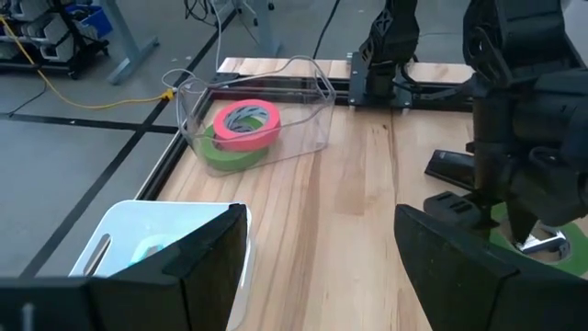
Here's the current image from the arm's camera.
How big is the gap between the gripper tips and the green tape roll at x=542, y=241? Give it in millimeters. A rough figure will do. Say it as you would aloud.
Four hundred nineteen millimetres
